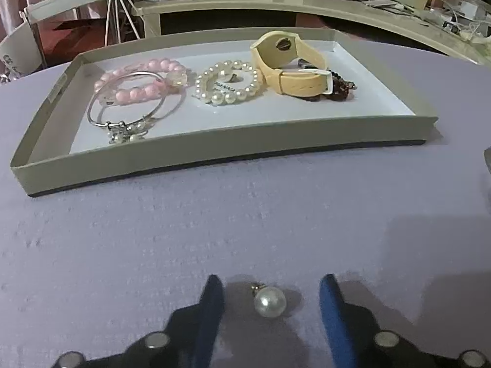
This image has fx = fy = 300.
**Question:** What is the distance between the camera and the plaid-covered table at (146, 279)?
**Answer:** I don't see a plaid-covered table.

**Question:** Point to the tray, then give the depth in centimetres.
**Answer:** (225, 146), 16.8 centimetres

**Question:** At which pixel can you see the lilac counter, and how far away, in centimetres?
**Answer:** (30, 263), 12.3 centimetres

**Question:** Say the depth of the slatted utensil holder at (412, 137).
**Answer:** I can't find the slatted utensil holder in this picture.

